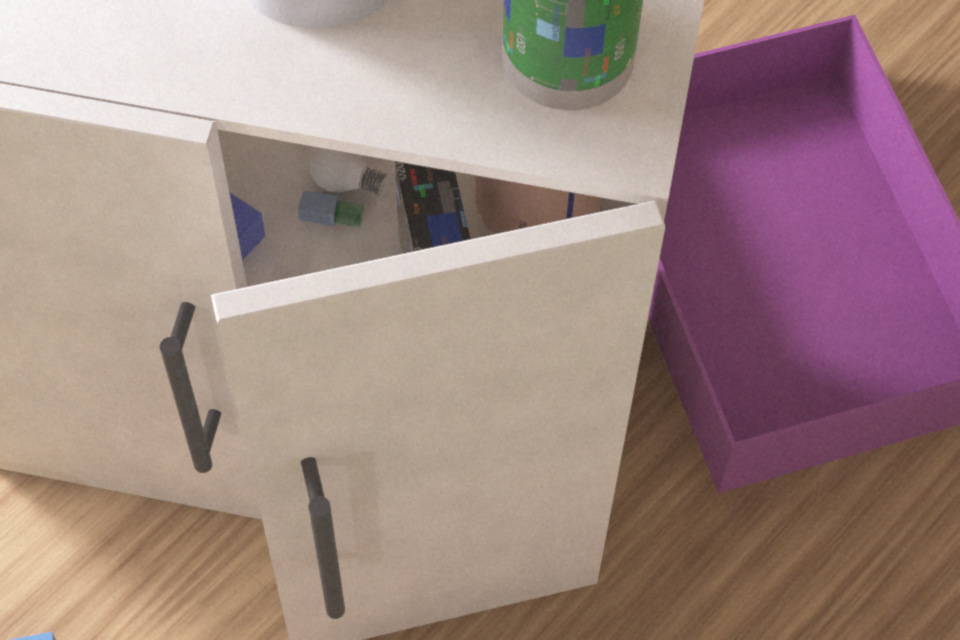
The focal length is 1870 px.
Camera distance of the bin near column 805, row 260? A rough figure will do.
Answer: It's roughly 53 inches from the lens.
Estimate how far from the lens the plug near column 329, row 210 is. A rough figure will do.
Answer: Roughly 42 inches from the viewpoint.
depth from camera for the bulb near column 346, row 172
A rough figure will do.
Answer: Close to 42 inches.
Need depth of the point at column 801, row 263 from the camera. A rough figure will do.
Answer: 53 inches or so.
